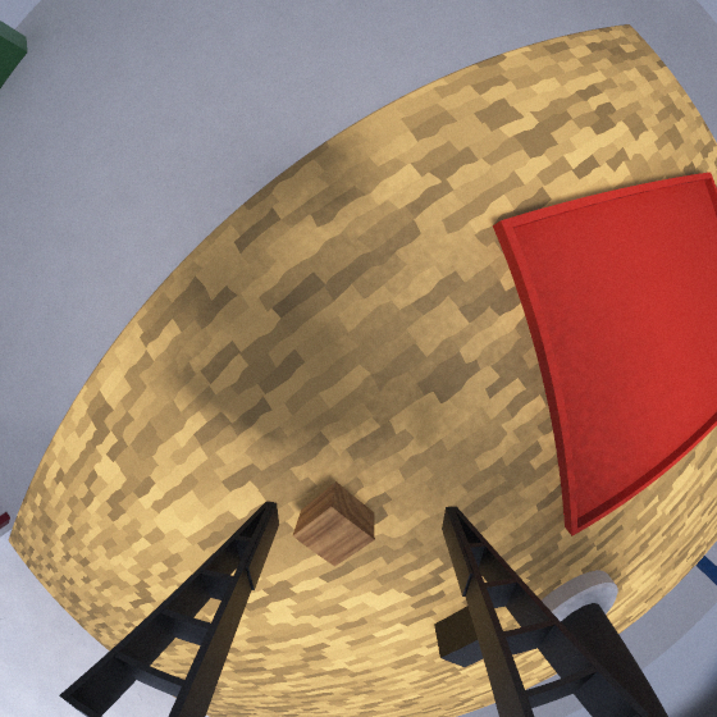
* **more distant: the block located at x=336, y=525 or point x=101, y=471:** Point x=101, y=471.
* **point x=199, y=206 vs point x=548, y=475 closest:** Point x=548, y=475.
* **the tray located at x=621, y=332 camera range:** 147 millimeters.
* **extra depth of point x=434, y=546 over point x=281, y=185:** 29 millimeters.
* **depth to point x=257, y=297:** 155 millimeters.
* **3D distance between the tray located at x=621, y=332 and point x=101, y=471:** 366 millimeters.
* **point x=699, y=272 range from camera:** 137 millimeters.
